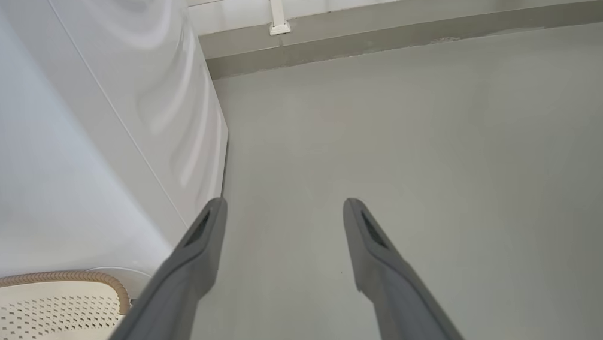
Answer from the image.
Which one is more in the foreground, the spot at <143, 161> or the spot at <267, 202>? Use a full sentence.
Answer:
Between the spot at <267, 202> and the spot at <143, 161>, the nearer to the camera turns out to be the spot at <143, 161>.
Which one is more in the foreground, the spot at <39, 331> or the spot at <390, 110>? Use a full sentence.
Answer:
Between the spot at <390, 110> and the spot at <39, 331>, the nearer to the camera turns out to be the spot at <39, 331>.
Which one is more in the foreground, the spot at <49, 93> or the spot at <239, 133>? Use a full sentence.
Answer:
Between the spot at <239, 133> and the spot at <49, 93>, the nearer to the camera turns out to be the spot at <49, 93>.
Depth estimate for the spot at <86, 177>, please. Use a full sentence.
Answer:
The estimated depth of the spot at <86, 177> from the camera is 25.7 centimetres.
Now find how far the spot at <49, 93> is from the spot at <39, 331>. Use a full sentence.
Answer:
The actual distance between the spot at <39, 331> and the spot at <49, 93> is close to 45.4 centimetres.
